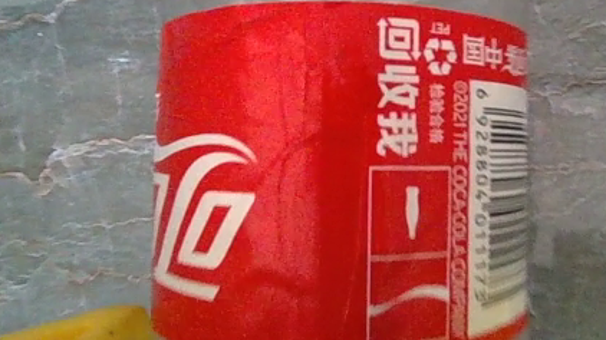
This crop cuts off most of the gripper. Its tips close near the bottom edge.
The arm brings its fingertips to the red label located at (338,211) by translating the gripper 6 mm left, 33 mm up and 12 mm back.
